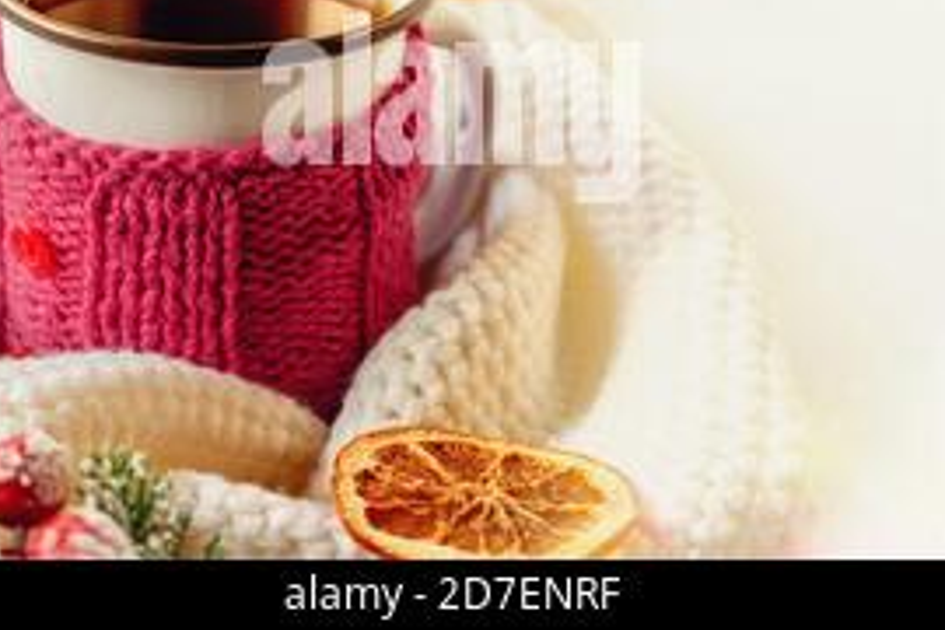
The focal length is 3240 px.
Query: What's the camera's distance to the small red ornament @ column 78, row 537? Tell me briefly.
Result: Looking through the camera, the small red ornament @ column 78, row 537 is about 54.7 centimeters away.
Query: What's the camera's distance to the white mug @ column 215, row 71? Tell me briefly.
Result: Looking through the camera, the white mug @ column 215, row 71 is about 58.2 centimeters away.
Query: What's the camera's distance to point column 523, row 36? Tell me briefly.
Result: Looking through the camera, point column 523, row 36 is about 69.7 centimeters away.
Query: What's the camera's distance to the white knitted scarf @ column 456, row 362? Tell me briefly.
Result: Looking through the camera, the white knitted scarf @ column 456, row 362 is about 60.8 centimeters away.
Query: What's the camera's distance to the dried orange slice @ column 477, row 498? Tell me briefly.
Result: Looking through the camera, the dried orange slice @ column 477, row 498 is about 57.2 centimeters away.
